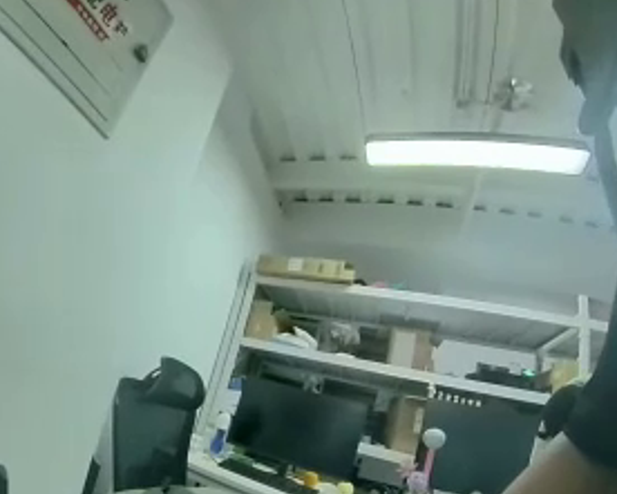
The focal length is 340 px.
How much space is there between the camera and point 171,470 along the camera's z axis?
38.85 inches

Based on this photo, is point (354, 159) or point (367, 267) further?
point (367, 267)

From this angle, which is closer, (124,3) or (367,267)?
(124,3)

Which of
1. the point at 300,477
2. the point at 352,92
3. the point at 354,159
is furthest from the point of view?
the point at 354,159

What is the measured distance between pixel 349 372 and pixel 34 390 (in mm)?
1826

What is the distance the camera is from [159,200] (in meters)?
0.981

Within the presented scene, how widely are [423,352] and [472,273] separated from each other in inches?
39.91

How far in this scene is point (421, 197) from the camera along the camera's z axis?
9.597ft

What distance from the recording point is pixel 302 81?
6.939 ft

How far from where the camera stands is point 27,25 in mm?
501

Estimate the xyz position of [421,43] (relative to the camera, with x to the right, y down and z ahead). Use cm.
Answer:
(65.1, -106.5, 182.4)

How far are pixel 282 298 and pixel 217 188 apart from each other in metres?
0.933

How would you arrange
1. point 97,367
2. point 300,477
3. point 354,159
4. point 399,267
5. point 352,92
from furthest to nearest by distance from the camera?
point 399,267, point 354,159, point 352,92, point 300,477, point 97,367

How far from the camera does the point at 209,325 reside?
5.864ft

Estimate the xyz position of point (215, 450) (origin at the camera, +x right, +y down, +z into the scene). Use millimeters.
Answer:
(-390, 988, 1419)

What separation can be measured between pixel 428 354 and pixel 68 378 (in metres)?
2.015

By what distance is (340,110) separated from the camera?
2297 mm

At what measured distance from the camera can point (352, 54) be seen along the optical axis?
193.1 cm

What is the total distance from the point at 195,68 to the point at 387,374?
1.692 meters

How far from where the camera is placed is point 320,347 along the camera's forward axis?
2388 millimetres

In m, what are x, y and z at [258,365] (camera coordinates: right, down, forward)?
(-0.340, 0.883, 2.445)

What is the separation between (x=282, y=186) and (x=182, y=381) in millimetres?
1920

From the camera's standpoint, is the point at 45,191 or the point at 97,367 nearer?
the point at 45,191
